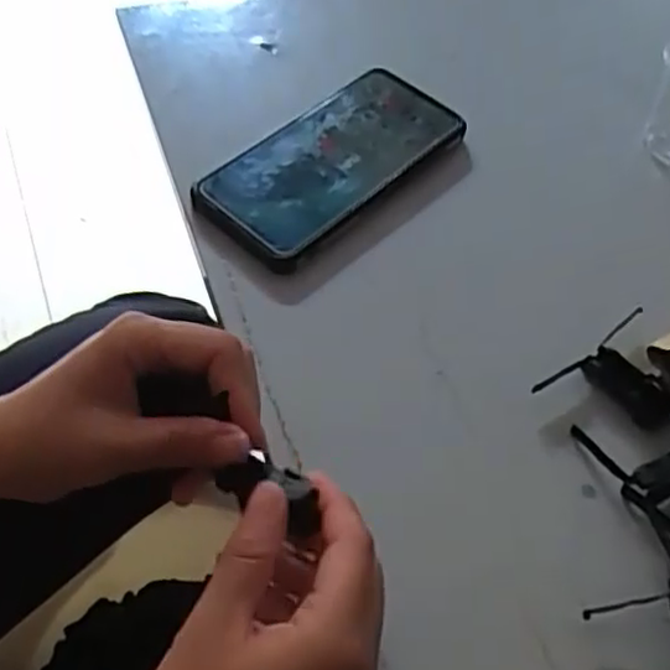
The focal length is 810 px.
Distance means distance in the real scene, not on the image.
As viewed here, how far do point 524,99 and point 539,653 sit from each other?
67.2 cm

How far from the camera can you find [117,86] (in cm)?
83.3

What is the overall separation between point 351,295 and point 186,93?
0.659 ft

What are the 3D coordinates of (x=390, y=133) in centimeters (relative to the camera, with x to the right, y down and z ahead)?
(3.4, -12.3, 48.7)

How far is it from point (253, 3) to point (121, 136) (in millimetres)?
361

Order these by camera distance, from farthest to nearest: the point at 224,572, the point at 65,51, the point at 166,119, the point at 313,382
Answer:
1. the point at 65,51
2. the point at 166,119
3. the point at 313,382
4. the point at 224,572

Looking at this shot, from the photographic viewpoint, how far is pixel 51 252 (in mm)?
1141

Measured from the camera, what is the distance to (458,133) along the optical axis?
19.67 inches

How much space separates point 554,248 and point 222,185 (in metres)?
0.214

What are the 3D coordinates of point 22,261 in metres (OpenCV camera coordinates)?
(-0.448, -0.106, 1.165)

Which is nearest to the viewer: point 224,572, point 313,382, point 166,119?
point 224,572

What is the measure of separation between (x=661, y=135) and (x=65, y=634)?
0.660 metres

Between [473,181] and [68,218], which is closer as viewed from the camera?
[473,181]

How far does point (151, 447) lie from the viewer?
0.317m

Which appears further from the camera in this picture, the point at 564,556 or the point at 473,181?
the point at 473,181

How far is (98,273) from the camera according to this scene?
1.136 m

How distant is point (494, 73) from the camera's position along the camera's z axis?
82.6 centimetres

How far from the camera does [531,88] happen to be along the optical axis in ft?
2.778

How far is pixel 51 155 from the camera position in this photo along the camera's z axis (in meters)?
0.995

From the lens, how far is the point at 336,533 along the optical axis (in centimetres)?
30.4

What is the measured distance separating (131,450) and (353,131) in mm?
263

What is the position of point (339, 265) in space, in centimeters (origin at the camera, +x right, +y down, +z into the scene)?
(0.3, -3.8, 44.6)

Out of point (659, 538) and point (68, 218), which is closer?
point (659, 538)
